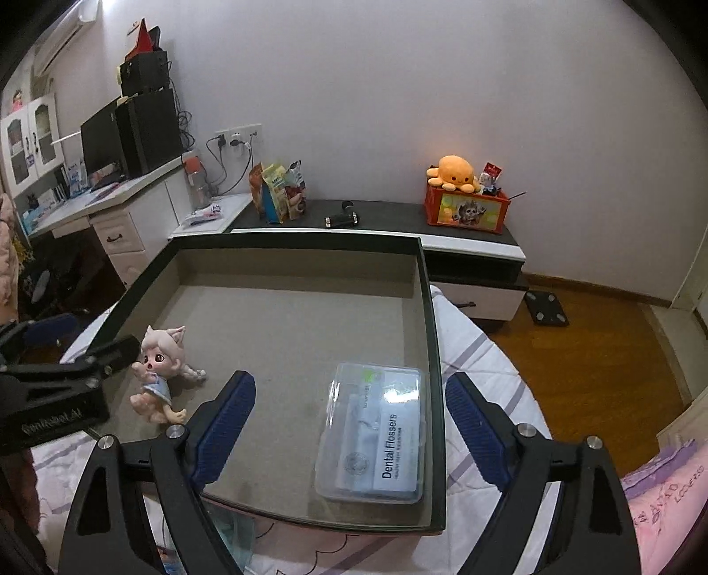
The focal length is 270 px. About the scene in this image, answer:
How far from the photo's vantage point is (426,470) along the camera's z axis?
118 mm

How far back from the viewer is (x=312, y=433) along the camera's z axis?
0.171 m

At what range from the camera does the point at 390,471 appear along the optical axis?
0.124m

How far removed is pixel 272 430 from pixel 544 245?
1.570m

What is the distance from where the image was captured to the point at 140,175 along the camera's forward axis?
2.658 ft

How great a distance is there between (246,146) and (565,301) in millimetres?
1902

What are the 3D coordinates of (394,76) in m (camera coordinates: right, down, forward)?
(0.180, -0.891, 0.787)

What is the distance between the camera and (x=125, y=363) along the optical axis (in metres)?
0.122

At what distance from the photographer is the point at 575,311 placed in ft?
3.896

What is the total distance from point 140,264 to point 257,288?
1.008 metres

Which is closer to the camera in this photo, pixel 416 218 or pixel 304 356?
pixel 304 356

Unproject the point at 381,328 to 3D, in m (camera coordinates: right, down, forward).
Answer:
(0.028, 0.022, 0.237)

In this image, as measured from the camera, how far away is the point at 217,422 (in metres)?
0.076

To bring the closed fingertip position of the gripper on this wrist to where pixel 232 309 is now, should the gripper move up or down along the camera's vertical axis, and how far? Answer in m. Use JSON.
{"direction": "up", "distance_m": 0.030}

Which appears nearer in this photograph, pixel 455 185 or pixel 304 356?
pixel 304 356

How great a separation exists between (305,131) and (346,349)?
3.623 feet

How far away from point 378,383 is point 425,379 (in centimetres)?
3.0

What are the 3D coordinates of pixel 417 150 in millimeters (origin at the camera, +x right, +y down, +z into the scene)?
(291, -647, 1001)

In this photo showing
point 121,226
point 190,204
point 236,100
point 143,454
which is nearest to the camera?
point 143,454

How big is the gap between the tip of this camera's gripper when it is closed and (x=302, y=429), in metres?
0.074

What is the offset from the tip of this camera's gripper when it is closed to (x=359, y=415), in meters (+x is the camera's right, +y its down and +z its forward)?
(0.006, 0.030, 0.024)

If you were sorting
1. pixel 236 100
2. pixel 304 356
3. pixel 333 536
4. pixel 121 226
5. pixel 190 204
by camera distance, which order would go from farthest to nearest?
pixel 190 204
pixel 236 100
pixel 121 226
pixel 304 356
pixel 333 536

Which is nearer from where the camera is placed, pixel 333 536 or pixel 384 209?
pixel 333 536

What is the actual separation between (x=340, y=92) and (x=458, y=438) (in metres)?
1.178

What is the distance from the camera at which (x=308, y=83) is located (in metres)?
0.837

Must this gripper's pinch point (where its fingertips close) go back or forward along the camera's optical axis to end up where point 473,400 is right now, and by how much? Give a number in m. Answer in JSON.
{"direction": "back", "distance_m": 0.042}

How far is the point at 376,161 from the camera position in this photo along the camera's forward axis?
3.474 feet
